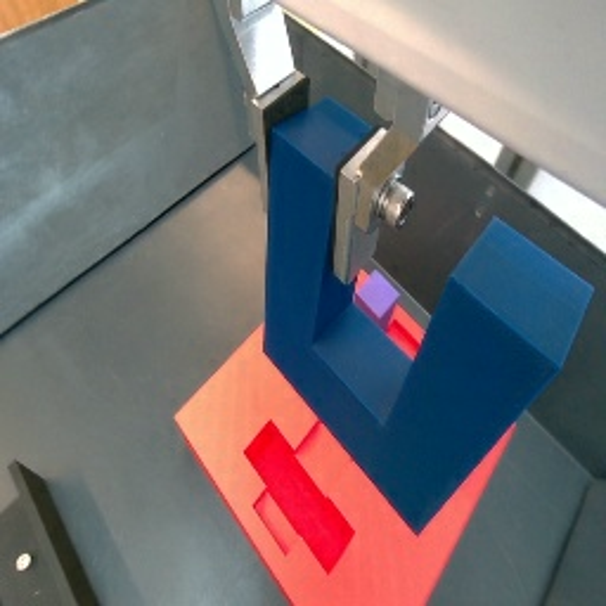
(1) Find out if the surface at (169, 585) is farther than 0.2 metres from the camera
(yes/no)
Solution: Yes
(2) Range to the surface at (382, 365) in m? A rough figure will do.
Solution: 0.16 metres
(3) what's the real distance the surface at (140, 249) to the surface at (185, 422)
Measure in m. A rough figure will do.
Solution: 0.23 metres
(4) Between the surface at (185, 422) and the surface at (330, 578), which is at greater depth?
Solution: The surface at (185, 422)
